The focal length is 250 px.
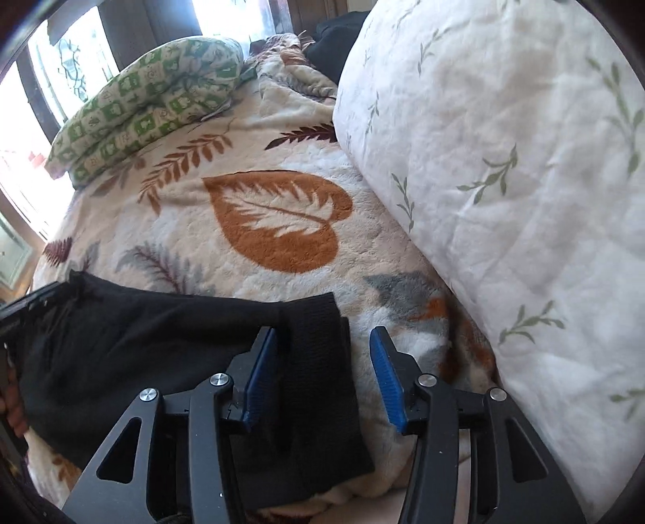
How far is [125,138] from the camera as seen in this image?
12.25 inches

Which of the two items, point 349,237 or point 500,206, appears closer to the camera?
point 500,206

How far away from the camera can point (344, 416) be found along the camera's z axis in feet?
0.401

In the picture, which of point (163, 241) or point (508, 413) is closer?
point (508, 413)

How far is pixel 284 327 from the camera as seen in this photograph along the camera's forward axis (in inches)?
5.58

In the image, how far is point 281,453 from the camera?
11.1 centimetres

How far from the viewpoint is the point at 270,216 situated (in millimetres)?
205

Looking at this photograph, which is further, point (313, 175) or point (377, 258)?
point (313, 175)

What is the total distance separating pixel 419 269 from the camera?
165 mm

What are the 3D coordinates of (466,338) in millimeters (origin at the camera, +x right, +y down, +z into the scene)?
(95, 45, 136)

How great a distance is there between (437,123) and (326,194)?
14.3 cm

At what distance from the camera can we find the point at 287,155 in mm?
250

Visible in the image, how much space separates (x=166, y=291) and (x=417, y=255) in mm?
199

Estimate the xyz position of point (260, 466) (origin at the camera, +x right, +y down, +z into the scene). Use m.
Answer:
(-0.034, 0.113, 0.106)

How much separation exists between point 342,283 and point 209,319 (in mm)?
90

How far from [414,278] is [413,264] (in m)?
0.011

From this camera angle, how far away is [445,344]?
0.134 metres
